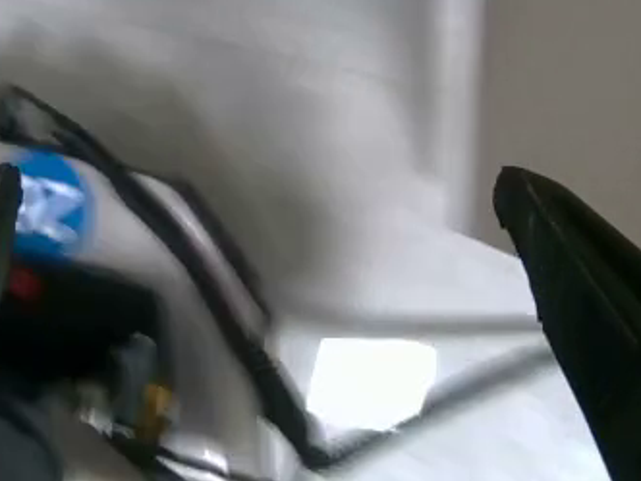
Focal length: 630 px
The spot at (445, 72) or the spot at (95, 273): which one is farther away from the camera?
spot at (445, 72)

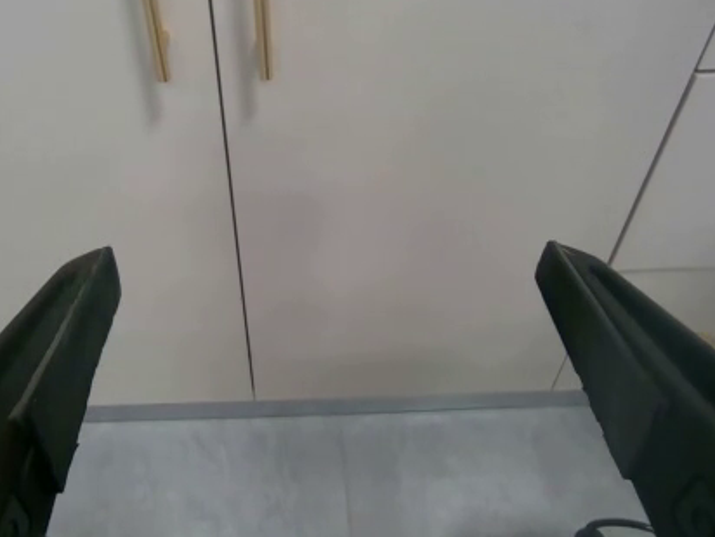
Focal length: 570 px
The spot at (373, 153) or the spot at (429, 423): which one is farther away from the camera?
spot at (429, 423)

